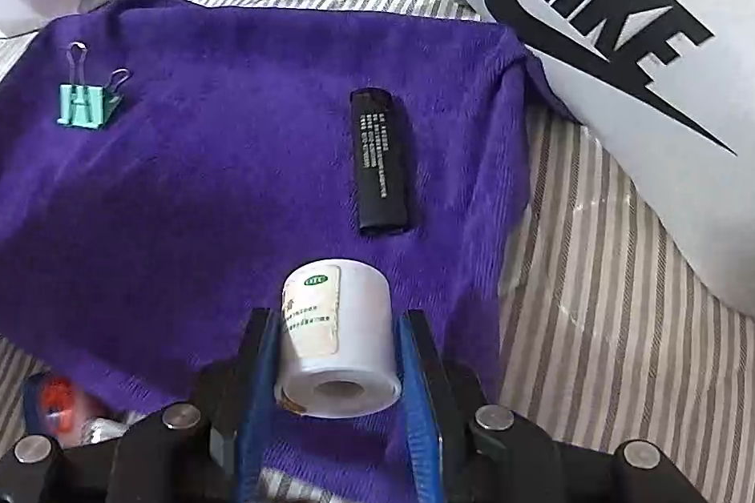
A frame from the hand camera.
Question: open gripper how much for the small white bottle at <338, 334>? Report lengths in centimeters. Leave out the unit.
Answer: 2.5

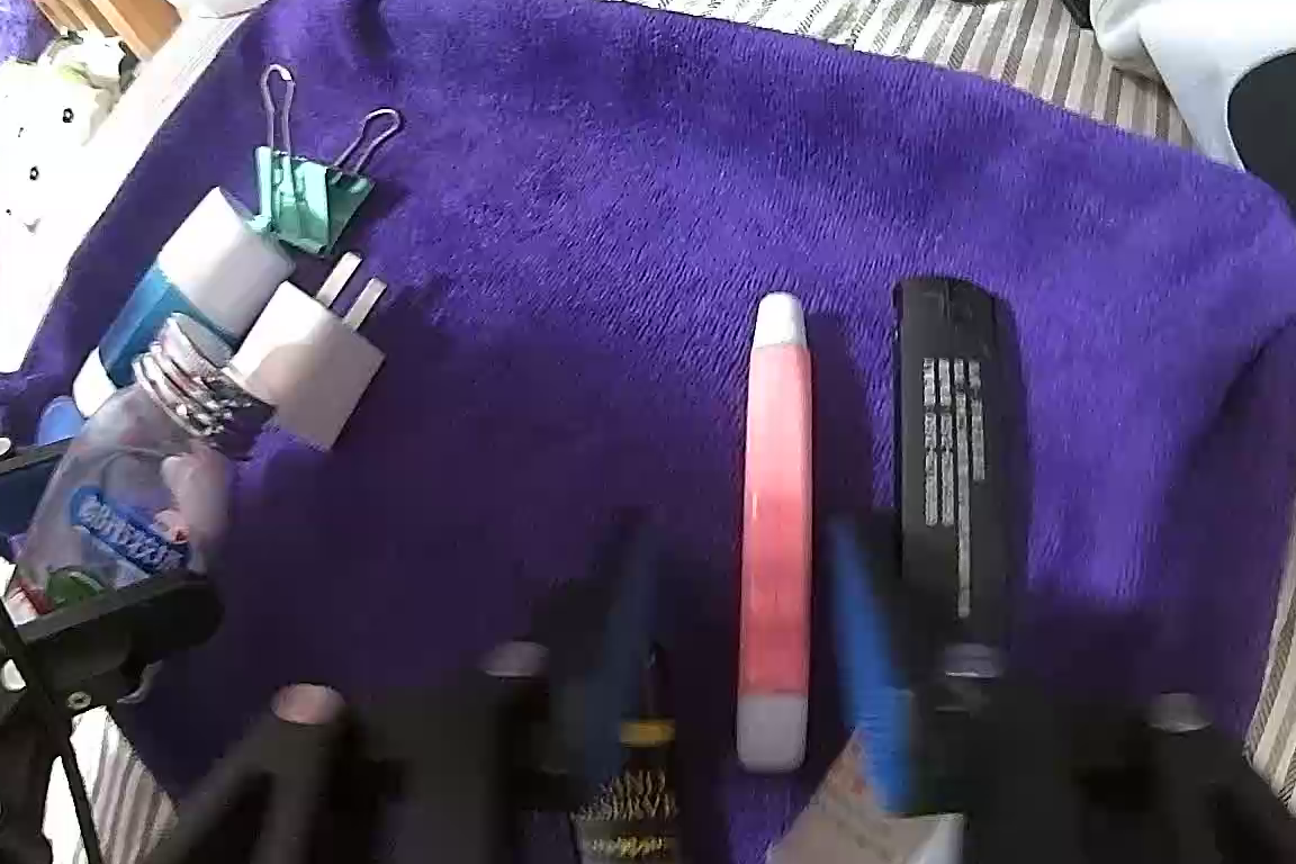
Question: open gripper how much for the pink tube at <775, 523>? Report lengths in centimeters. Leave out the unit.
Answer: 1.3

